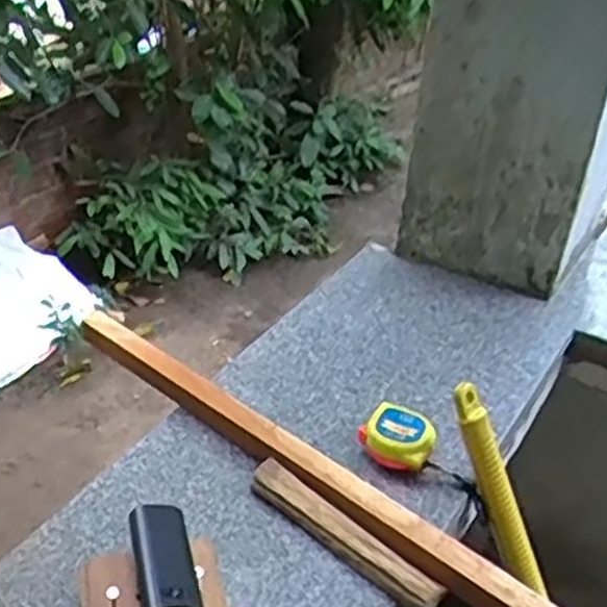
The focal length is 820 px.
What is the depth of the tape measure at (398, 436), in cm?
79.7
